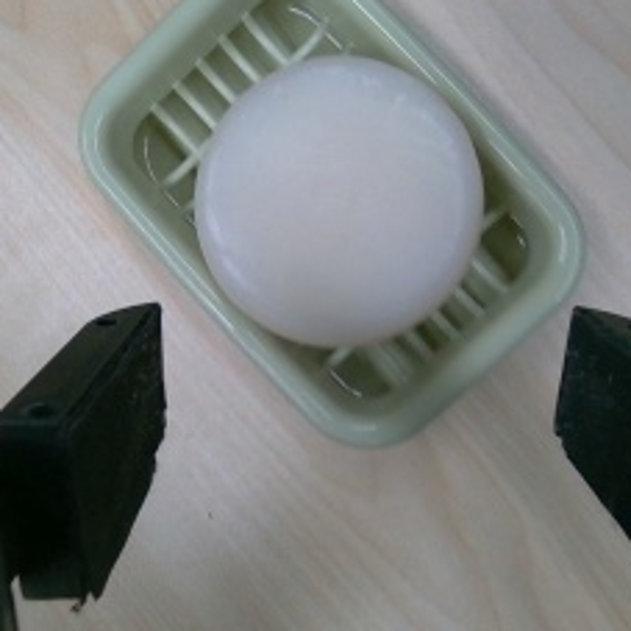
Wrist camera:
| distant one of the white round soap, the soap dish | the soap dish |
| width of the white round soap in scene | 62 millimeters |
